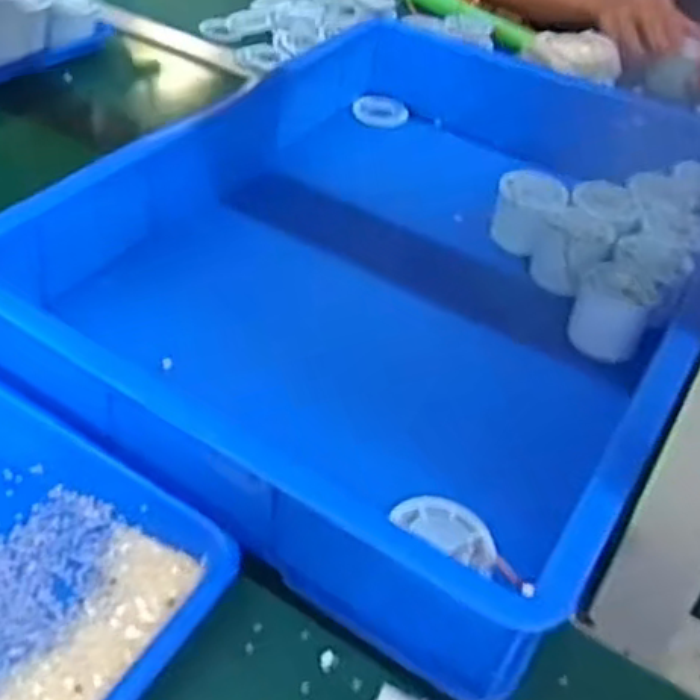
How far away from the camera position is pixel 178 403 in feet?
2.231

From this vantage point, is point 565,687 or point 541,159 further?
point 541,159

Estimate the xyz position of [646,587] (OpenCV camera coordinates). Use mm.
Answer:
(156, 123, 565)

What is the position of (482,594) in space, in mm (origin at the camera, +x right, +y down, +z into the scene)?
(56, 107, 458)

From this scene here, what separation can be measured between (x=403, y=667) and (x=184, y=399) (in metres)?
0.259

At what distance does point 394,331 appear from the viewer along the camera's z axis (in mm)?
701

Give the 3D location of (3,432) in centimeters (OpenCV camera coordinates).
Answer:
(-21.7, 5.2, 57.7)

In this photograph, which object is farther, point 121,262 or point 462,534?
point 121,262

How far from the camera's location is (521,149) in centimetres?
94.5

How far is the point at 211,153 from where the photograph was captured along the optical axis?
30.89 inches

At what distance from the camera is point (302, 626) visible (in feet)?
1.731

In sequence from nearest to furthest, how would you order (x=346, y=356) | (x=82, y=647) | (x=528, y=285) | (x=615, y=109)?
(x=82, y=647) < (x=346, y=356) < (x=528, y=285) < (x=615, y=109)

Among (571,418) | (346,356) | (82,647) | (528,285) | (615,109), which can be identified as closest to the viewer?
(82,647)

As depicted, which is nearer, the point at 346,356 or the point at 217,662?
the point at 217,662

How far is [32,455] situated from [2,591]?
0.299 feet

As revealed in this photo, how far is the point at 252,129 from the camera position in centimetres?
83.7

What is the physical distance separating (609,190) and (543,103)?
16.0 centimetres

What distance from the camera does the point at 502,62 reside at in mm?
954

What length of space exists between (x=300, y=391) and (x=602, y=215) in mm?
299

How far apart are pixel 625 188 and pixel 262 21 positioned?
1.685ft

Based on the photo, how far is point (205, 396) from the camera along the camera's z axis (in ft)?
2.281

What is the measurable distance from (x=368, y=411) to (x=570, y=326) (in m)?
0.183

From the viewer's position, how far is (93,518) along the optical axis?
548 millimetres
